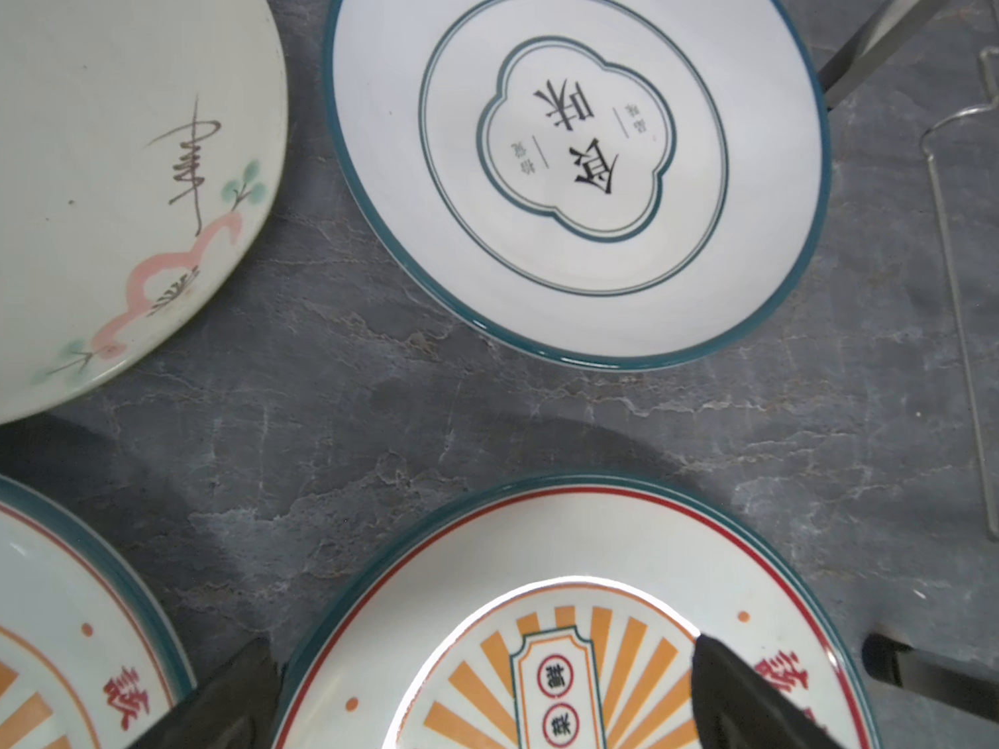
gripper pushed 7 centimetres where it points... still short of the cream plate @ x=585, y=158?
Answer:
yes
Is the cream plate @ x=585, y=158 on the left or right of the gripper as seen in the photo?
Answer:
right
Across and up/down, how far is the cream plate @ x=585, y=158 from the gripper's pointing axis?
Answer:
right by 4.3 centimetres, up by 9.0 centimetres
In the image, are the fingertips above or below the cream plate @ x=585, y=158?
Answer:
below
